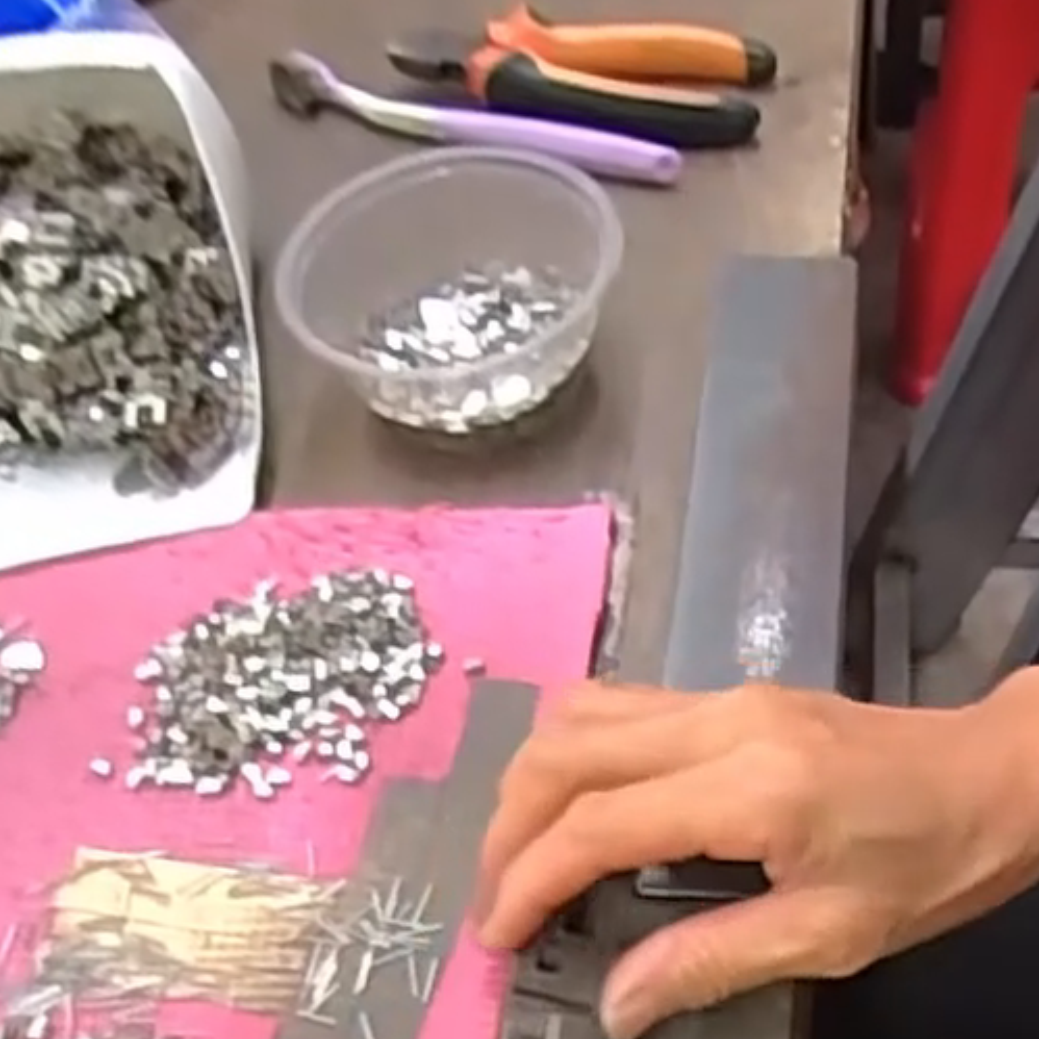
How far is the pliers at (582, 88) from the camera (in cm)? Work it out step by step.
Opposite edges: (389, 48), (761, 110)
Physical size across the view: about 14.8 cm
Size in the image = sqrt((761 - 389)^2 + (110 - 48)^2) = 377 px
Focal length: about 1420 px
Depth = focal length * physical size / size in the image = 1420 * 14.8 / 377 = 55.7 cm
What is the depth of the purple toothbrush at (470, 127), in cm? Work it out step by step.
Opposite edges: (271, 75), (677, 181)
Physical size across the view: about 16.4 cm
Size in the image = sqrt((677 - 271)^2 + (181 - 75)^2) = 420 px
Depth = focal length * physical size / size in the image = 1420 * 16.4 / 420 = 55.4 cm
